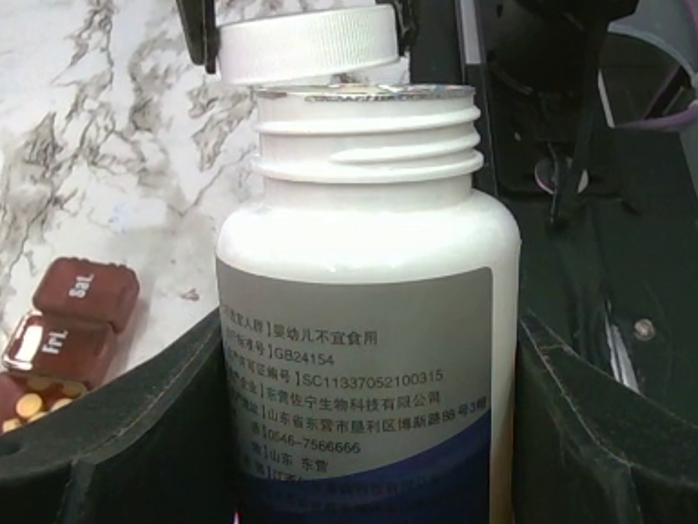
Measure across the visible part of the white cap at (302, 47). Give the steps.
Actual size ≈ 3.5 cm
Endpoints: (221, 57), (395, 37)
Apparent size = √((395 − 221)² + (57 − 37)²) = 175 px
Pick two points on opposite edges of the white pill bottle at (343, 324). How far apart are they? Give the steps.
Actual size ≈ 4.5 cm
Endpoints: (223, 324), (515, 324)
Apparent size = 515 − 223 = 292 px
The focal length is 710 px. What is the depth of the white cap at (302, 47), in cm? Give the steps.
Depth = focal length × actual size ÷ apparent size = 710 × 3.5 ÷ 175 = 14.2 cm
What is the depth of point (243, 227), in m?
0.11
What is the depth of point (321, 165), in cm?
10.0
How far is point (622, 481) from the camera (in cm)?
6.4
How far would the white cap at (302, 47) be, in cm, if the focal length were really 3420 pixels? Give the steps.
Depth = focal length × actual size ÷ apparent size = 3420 × 3.5 ÷ 175 = 68.4 cm
